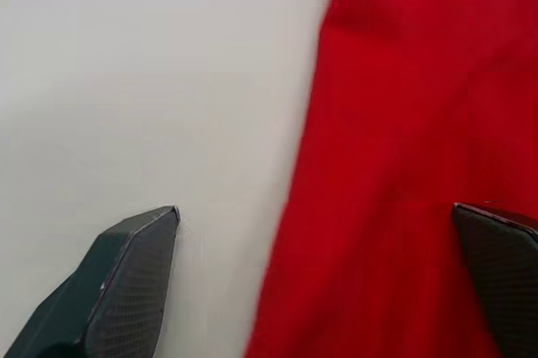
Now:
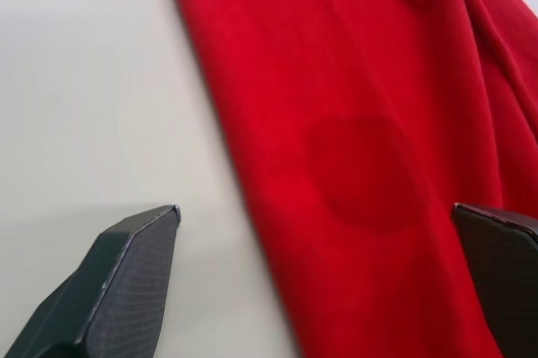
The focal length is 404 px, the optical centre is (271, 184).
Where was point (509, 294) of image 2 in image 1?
on the gripper
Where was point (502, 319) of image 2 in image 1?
on the gripper
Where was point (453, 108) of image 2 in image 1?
out of view
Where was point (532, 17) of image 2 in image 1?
out of view
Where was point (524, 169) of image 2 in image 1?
out of view
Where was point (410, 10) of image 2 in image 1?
out of view
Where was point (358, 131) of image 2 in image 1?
out of view
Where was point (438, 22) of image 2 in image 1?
out of view
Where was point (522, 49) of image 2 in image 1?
out of view
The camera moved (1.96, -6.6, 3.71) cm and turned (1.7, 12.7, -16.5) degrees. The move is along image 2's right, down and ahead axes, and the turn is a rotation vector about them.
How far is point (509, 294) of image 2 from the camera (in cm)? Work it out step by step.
Match in image 1: it moves with the camera, so can't triangulate
Depth by eye ≈ 7.7 cm
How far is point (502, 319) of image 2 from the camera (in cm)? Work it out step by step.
Match in image 1: it moves with the camera, so can't triangulate
Depth by eye ≈ 7.8 cm
